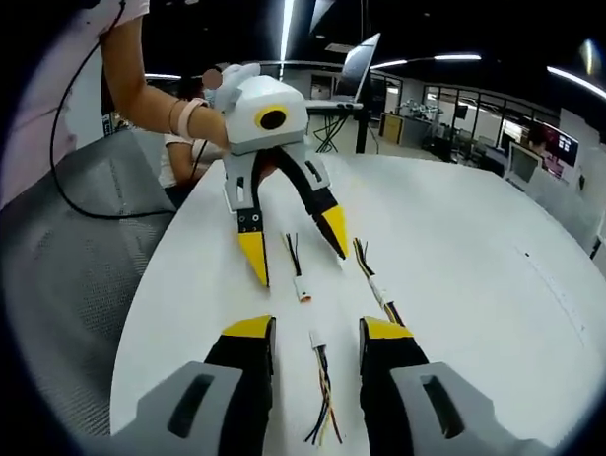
From where this photo was taken, how far away is the surface at (227, 114)? 6.3 in
From where this photo was taken, how far away is the surface at (164, 111)? 8.6 in
From where this photo was taken, how far away is the surface at (191, 263)? 8.3 in
From where this photo was taken, how far away is the surface at (292, 80)? 182.7 in
From where this photo was taken, how far away is the surface at (426, 234)? 10.1 in
From where this photo was taken, how far away is the surface at (276, 55)? 166.8 in
how far away is the surface at (309, 365) from the camera in this shot 5.0 in
How far is it from the surface at (276, 55) over to the surface at (292, 80)? 36.6 in
